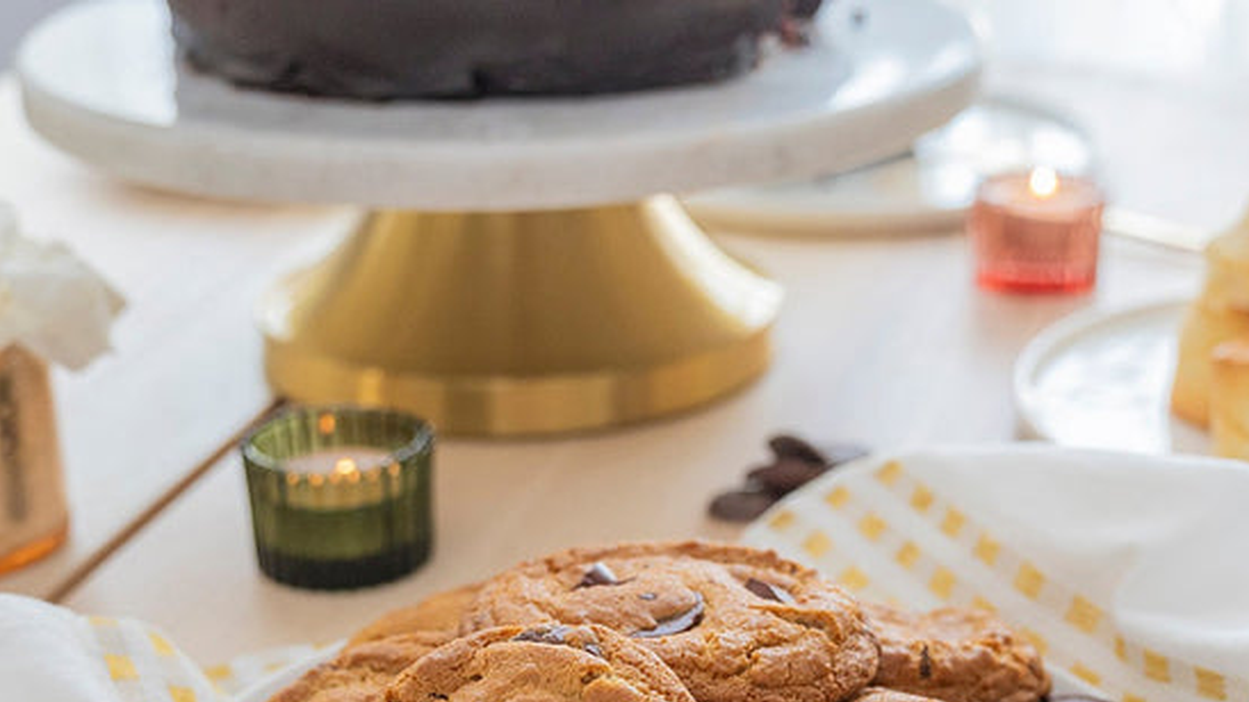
How wide is the green glass candle holder located at (340, 495), for grasping purposes? Use a full sentence.
Answer: The estimated width of the green glass candle holder located at (340, 495) is 1.9 inches.
Does the red glass votive holder located at (1035, 231) fit in 4 inches of space side to side? Yes or no?
Answer: yes
Estimate how far from the lens the green glass candle holder located at (340, 495) is. Use a full sentence.
Answer: The distance from the camera to the green glass candle holder located at (340, 495) is 30.1 inches.
